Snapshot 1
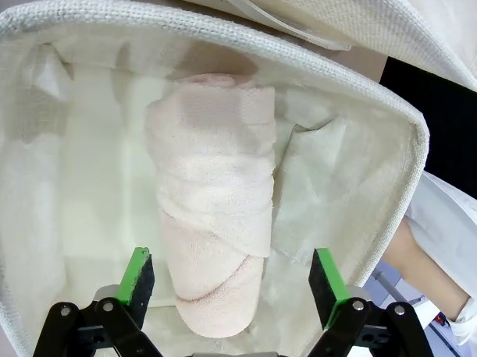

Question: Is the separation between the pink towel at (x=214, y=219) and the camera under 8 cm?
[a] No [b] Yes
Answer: a

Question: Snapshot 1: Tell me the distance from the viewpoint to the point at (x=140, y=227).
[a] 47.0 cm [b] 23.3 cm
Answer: b

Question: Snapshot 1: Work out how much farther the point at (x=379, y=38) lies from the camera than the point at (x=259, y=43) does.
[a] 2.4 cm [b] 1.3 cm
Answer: a

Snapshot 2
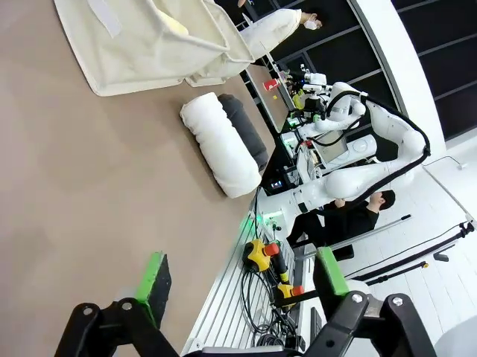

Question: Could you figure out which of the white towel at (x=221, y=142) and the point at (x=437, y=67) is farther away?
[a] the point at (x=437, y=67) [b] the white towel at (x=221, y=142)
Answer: a

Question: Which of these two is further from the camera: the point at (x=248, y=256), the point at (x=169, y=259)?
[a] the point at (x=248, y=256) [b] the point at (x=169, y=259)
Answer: a

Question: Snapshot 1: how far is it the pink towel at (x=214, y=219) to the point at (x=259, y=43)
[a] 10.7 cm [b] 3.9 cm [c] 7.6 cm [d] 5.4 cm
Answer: a

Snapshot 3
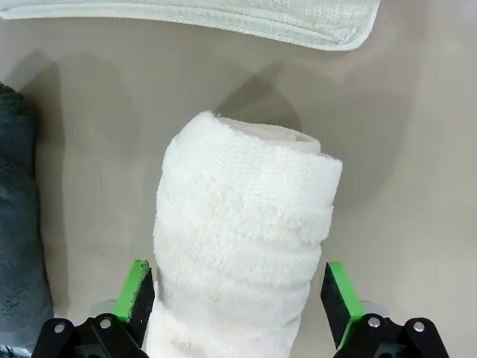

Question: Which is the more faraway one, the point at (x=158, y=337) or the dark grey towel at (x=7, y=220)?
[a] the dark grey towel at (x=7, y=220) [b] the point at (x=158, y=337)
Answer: a

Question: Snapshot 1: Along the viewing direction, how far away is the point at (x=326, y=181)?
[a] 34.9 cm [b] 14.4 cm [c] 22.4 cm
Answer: c

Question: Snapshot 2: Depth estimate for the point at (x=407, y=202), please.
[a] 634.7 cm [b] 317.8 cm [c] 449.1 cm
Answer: b

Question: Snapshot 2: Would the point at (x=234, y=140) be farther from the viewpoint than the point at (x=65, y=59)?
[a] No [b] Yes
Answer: b

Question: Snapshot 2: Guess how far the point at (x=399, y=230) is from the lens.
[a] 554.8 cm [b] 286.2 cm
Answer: b

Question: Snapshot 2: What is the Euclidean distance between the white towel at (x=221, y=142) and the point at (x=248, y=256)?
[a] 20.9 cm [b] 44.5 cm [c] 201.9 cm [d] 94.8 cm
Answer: b

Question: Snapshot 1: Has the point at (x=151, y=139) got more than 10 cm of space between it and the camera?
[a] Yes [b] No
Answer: a

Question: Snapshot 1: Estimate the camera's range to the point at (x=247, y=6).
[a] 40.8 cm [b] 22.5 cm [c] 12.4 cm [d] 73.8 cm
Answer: c

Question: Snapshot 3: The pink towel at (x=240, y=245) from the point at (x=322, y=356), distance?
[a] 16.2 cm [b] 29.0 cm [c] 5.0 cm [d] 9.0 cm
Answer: a

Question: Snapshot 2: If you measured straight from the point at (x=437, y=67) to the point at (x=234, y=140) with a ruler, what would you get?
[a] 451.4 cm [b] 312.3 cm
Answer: a

